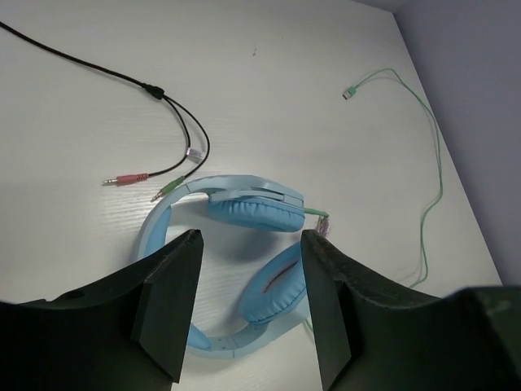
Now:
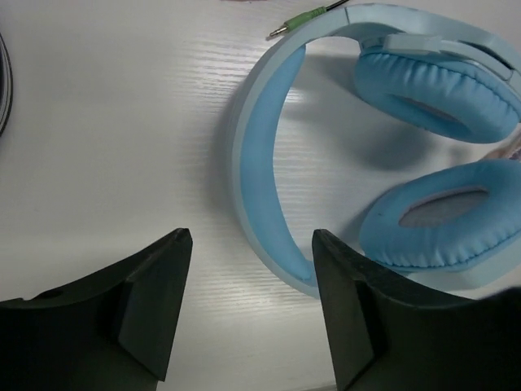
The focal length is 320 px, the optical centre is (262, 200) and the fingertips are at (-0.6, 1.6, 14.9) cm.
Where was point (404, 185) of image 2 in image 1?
[262, 268]
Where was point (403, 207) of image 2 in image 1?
[263, 282]
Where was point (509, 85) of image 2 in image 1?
[284, 202]
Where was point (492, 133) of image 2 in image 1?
[290, 227]
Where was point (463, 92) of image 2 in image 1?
[260, 212]
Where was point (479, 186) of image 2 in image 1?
[297, 257]
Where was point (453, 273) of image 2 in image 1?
[288, 313]
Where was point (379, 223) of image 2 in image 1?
[249, 297]
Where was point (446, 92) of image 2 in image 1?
[251, 214]
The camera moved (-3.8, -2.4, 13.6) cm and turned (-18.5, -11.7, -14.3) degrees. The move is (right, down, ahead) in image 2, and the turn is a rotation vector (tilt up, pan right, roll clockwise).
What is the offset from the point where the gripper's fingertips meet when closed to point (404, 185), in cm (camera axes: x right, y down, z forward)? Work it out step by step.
In image 1: (262, 268)
Lens distortion: small
Without the rotation = (262, 268) rotated by (18.5, 11.7, 14.3) degrees = (324, 171)
Disparity in x = 324 - 404 = -80 px
Pixels from centre = 324 - 262 = 62 px
Depth = (focal length × move right - pixels from centre × move ahead) / disparity = (320 × (-3.8) - 62 × 13.6) / (-80) = (-1216 - 843.2) / (-80) = -2059.2 / (-80) = 25.7 cm
Right of the camera ≈ 11.6 cm
Down from the camera ≈ -1.2 cm
From the fingertips = (right, down, depth) - fingertips = (11.6, -1.2, 25.7) - (-0.6, 1.6, 14.9) = (12.2, -2.8, 10.8) cm
Between the fingers? no
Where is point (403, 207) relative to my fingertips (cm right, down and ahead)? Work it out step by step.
In image 1: (263, 282)
Lens distortion: small
Without the rotation = (263, 282) rotated by (18.5, 11.7, 14.3) degrees = (321, 184)
Disparity in x = 321 - 403 = -82 px
Pixels from centre = 321 - 262 = 59 px
Depth = (focal length × move right - pixels from centre × move ahead) / disparity = (320 × (-3.8) - 59 × 13.6) / (-82) = (-1216 - 802.4) / (-82) = -2018.4 / (-82) = 24.6 cm
Right of the camera = (x - centre x) × depth / focal length = (403 - 262) × 24.6 / 320 = 10.8 cm
Down from the camera = (y - centre y) × depth / focal length = (207 - 200) × 24.6 / 320 = 0.5 cm
From the fingertips = (right, down, depth) - fingertips = (10.8, 0.5, 24.6) - (-0.6, 1.6, 14.9) = (11.4, -1.1, 9.7) cm
Between the fingers? no
